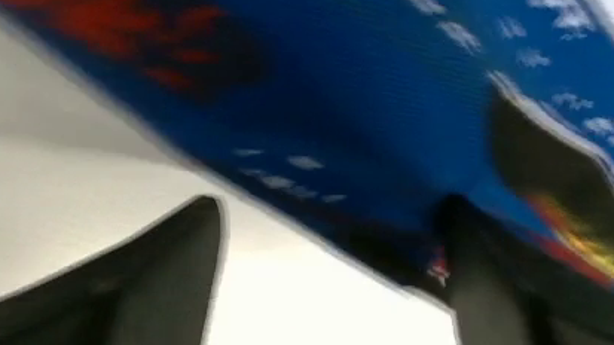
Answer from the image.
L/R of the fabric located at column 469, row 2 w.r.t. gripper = right
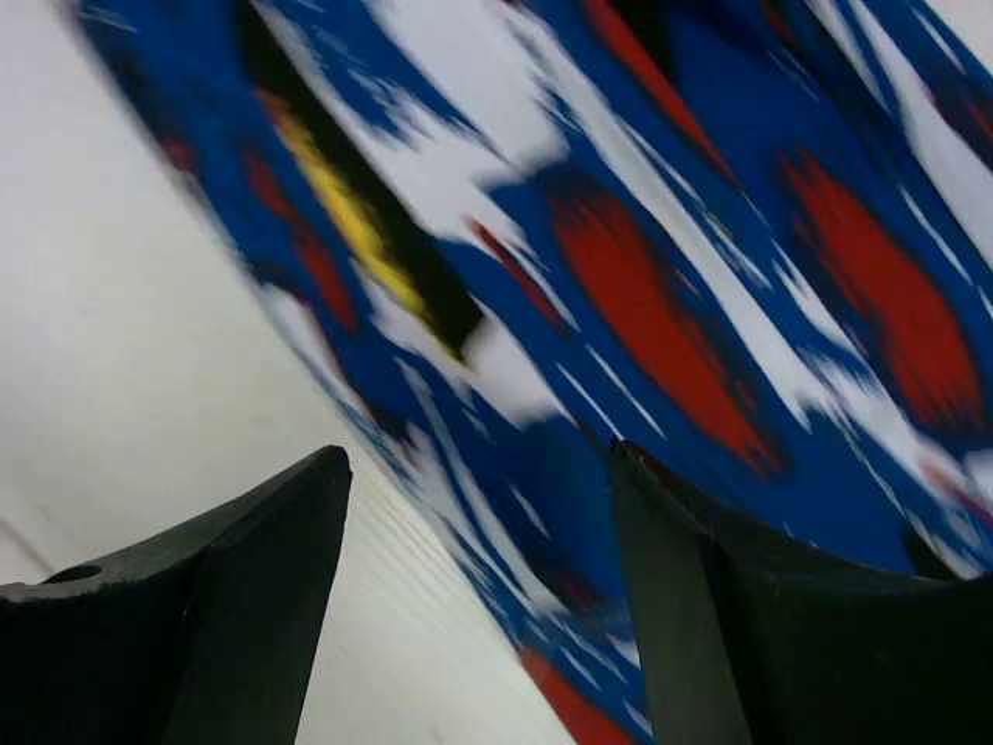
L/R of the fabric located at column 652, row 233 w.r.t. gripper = right
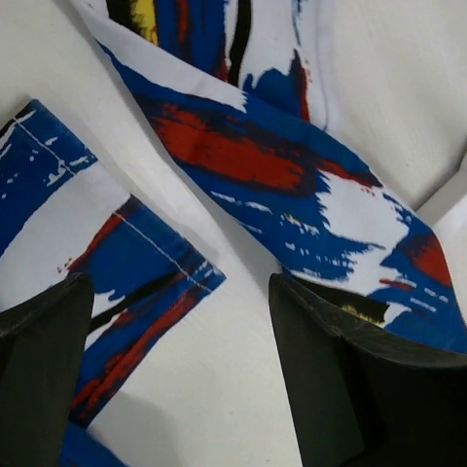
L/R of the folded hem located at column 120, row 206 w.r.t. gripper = left
